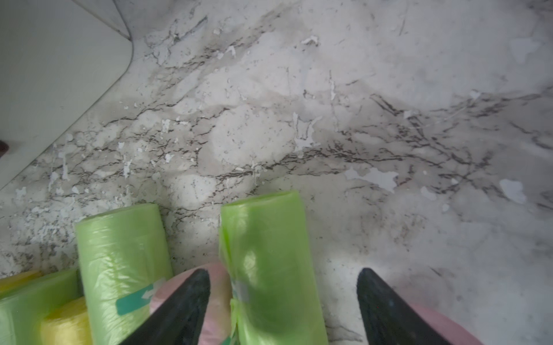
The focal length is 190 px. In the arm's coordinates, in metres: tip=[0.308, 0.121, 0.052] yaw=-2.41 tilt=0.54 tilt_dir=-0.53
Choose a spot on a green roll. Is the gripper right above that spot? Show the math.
Green roll: at (268, 269)
Where the gripper would land: (280, 276)
Offset right in the picture ≈ -0.007 m
Offset up in the picture ≈ 0.003 m
Picture right, in the arm's axes = (cos(yaw), sin(yaw)) = (cos(-2.41), sin(-2.41)) = (-0.744, -0.668)
Picture up, in the arm's axes = (-sin(yaw), cos(yaw)) = (0.668, -0.744)
Move = offset right · picture right + offset up · picture up = -0.007 · (-0.744, -0.668) + 0.003 · (0.668, -0.744) = (0.007, 0.002) m
Target = tip + move = (0.308, 0.121) + (0.007, 0.002) = (0.315, 0.123) m
Length of the move = √(0.007² + 0.002²) = 0.007 m
Lined up (within 0.02 m)? 0.007 < 0.02, so yes
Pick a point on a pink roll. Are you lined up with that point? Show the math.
Pink roll: at (215, 299)
Where the gripper would land: (280, 276)
Offset right in the picture ≈ -0.043 m
Offset up in the picture ≈ -0.022 m
Picture right, in the arm's axes = (cos(yaw), sin(yaw)) = (cos(-2.41), sin(-2.41)) = (-0.744, -0.668)
Picture up, in the arm's axes = (-sin(yaw), cos(yaw)) = (0.668, -0.744)
Move = offset right · picture right + offset up · picture up = -0.043 · (-0.744, -0.668) + (-0.022) · (0.668, -0.744) = (0.017, 0.045) m
Target = tip + move = (0.308, 0.121) + (0.017, 0.045) = (0.325, 0.166) m
Length of the move = √(0.017² + 0.045²) = 0.048 m
Lined up (within 0.02 m)? 0.048 ≥ 0.02, so no
